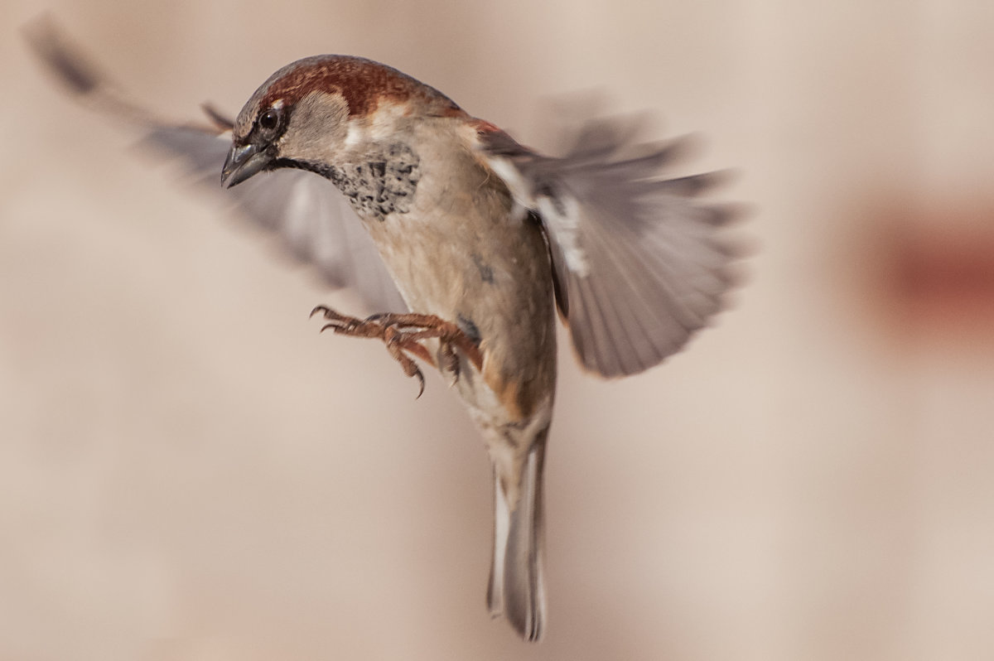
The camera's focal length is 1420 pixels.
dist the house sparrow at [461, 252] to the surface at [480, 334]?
Around 0.023 m.
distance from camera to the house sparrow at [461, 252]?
Around 0.342 m.
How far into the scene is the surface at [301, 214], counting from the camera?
Around 0.397 m.
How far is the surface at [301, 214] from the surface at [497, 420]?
Around 0.082 m.
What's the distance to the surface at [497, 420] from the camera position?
Around 0.376 m.
